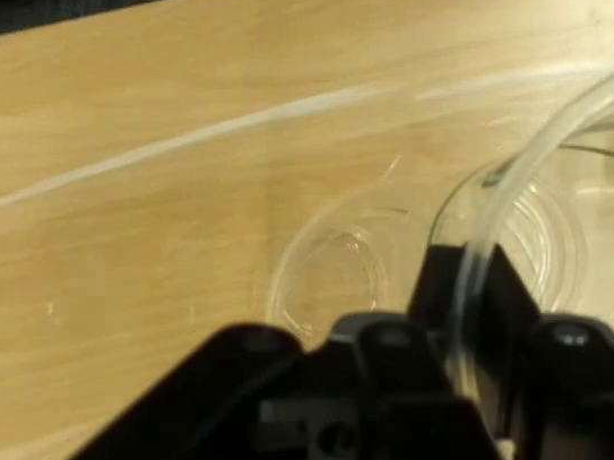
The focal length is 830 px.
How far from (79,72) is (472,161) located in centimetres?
17.0

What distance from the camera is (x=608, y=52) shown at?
1.251 feet

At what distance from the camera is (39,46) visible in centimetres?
33.3

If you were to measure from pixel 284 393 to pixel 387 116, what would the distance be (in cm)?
25.8

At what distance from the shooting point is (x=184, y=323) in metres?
0.344

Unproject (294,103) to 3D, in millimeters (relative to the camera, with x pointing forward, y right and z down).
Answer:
(353, -5, -53)

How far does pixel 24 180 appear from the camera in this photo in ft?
1.089

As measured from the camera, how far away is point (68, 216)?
0.335 metres

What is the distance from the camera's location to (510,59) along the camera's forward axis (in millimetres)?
372

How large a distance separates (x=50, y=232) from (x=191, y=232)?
0.183 ft

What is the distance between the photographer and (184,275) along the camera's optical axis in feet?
1.128

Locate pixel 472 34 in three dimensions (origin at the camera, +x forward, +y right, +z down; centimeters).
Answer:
(36.9, 7.3, -8.6)

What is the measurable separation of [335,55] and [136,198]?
0.103 m

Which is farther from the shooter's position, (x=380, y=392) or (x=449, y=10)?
(x=449, y=10)

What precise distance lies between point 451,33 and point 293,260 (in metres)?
0.122

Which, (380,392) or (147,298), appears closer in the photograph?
(380,392)

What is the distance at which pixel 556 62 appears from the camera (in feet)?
1.235

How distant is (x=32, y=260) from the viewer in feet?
1.090

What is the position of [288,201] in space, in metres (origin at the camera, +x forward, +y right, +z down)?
(0.352, -0.008, -0.012)

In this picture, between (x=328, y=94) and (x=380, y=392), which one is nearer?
(x=380, y=392)
